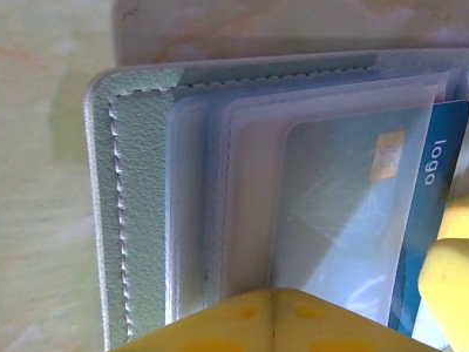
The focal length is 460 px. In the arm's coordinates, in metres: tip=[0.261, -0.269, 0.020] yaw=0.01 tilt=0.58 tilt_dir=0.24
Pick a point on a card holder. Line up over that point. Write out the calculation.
Card holder: pixel (134, 211)
Where the gripper would land: (273, 284)
Error right in the image ≈ -0.025 m
Error up in the image ≈ 0.022 m
Image right, in the arm's axes = (cos(yaw), sin(yaw)) = (cos(0.01), sin(0.01)) = (1.000, 0.010)
Image up, in the arm's axes = (-sin(yaw), cos(yaw)) = (-0.010, 1.000)
Move = error right × image right + error up × image up = -0.025 × (1.000, 0.010) + 0.022 × (-0.010, 1.000) = (-0.025, 0.022) m
New position = tip + move = (0.261, -0.269) + (-0.025, 0.022) = (0.236, -0.247) m
Length of the move = √((-0.025)² + 0.022²) = 0.033 m
Already lined up (within 0.02 m)? 0.033 ≥ 0.02, so no
